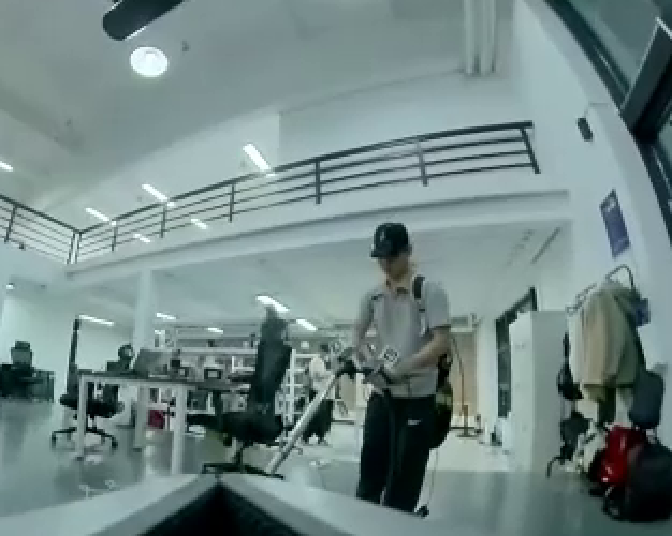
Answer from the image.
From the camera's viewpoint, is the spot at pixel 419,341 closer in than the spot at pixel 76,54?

yes

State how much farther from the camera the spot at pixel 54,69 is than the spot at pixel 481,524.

2.49 m

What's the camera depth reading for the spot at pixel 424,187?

3.71 m

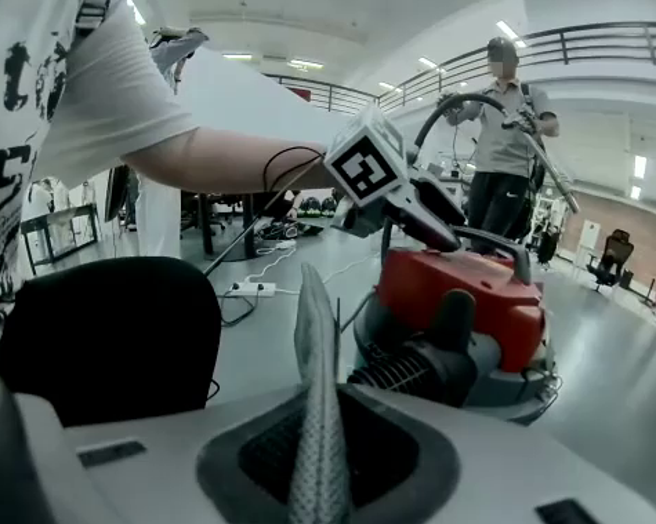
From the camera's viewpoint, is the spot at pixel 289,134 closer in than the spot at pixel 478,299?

no

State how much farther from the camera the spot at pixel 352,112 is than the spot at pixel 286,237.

3.56 m

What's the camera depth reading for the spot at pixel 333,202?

4.52 m

